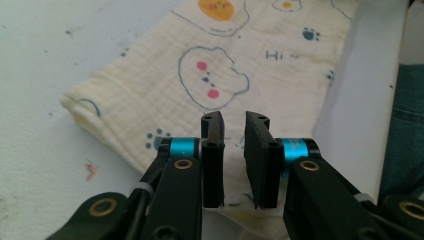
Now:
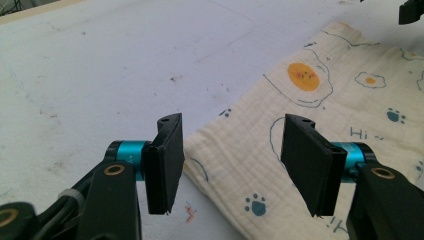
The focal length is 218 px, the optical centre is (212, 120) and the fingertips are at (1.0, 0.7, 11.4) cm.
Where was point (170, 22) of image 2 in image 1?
out of view
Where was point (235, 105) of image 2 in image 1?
[136, 42]
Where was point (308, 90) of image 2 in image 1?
[222, 20]
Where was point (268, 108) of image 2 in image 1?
[176, 39]
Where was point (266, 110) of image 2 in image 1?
[174, 42]
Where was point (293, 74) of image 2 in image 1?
[205, 6]
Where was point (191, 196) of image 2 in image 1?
[91, 151]
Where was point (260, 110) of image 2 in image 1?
[166, 42]
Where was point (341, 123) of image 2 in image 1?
[257, 48]
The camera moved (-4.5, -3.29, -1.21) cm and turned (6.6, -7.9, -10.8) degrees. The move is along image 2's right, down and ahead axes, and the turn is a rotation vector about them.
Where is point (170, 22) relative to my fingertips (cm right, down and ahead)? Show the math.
In image 1: out of view, so can't triangulate
Estimated depth ≈ 30.8 cm
Right of the camera = (x - centre x) × depth / focal length = (170 - 212) × 30.8 / 218 = -5.9 cm
Down from the camera = (y - centre y) × depth / focal length = (22 - 120) × 30.8 / 218 = -13.8 cm
From the fingertips = (right, down, depth) - fingertips = (-5.9, -13.8, 30.8) - (1.0, 0.7, 11.4) = (-6.9, -14.5, 19.4) cm
Would closing now pinch that exact spot? no
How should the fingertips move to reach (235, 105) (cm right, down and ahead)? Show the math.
In image 1: (136, 42)
Lens distortion: small
Without the rotation = (136, 42) rotated by (-6.6, 7.9, 10.8) degrees = (183, 62)
Disparity in x = 183 - 235 = -52 px
Pixels from centre = 183 - 212 = -29 px
Depth = (focal length × move right - pixels from centre × move ahead) / disparity = (218 × (-4.5) - (-29) × (-1.21)) / (-52) = (-981 - 35.09) / (-52) = -1016.09 / (-52) = 19.5 cm
Right of the camera = (x - centre x) × depth / focal length = (235 - 212) × 19.5 / 218 = 2.1 cm
Down from the camera = (y - centre y) × depth / focal length = (105 - 120) × 19.5 / 218 = -1.3 cm
From the fingertips = (right, down, depth) - fingertips = (2.1, -1.3, 19.5) - (1.0, 0.7, 11.4) = (1.1, -2.0, 8.1) cm
Would closing now pinch that exact spot? no
